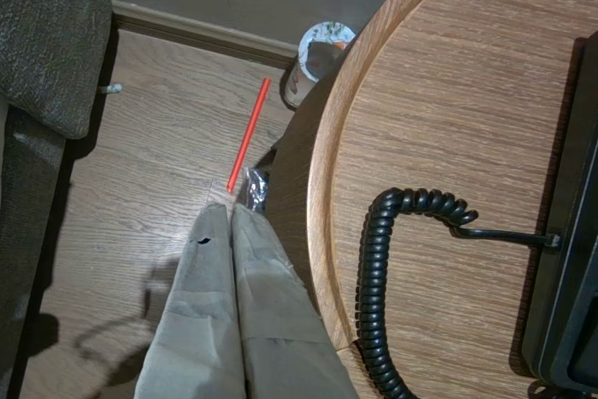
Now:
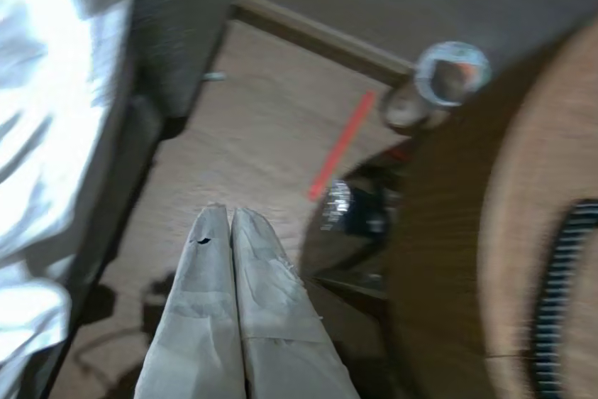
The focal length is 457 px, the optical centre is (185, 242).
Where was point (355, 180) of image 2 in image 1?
[266, 167]
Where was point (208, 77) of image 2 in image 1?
[106, 90]
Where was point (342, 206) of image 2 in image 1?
[257, 196]
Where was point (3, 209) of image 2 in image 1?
out of view
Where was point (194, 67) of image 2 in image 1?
[76, 90]
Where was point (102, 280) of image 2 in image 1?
[42, 308]
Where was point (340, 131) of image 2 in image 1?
[244, 122]
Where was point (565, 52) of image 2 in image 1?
[347, 57]
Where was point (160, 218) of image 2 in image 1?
[86, 237]
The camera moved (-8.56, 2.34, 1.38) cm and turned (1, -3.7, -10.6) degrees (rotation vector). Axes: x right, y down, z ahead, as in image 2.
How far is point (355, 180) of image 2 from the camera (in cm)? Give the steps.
Match in image 1: (266, 167)
Lens distortion: small
Without the rotation = (266, 167) rotated by (-1, 3.7, 10.6) degrees = (308, 193)
Disparity in x = 308 - 355 = -47 px
Pixels from centre = 308 - 185 = 123 px
Depth = (focal length × move right - pixels from centre × move ahead) / disparity = (457 × (-8.56) - 123 × 1.38) / (-47) = (-3911.92 - 169.74) / (-47) = -4081.66 / (-47) = 86.8 cm
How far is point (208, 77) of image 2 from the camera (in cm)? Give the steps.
Match in image 1: (106, 90)
Lens distortion: small
Without the rotation = (106, 90) rotated by (-1, 3.7, 10.6) degrees = (164, 91)
Disparity in x = 164 - 208 = -44 px
Pixels from centre = 164 - 185 = -21 px
Depth = (focal length × move right - pixels from centre × move ahead) / disparity = (457 × (-8.56) - (-21) × 1.38) / (-44) = (-3911.92 - (-28.98)) / (-44) = -3882.94 / (-44) = 88.2 cm
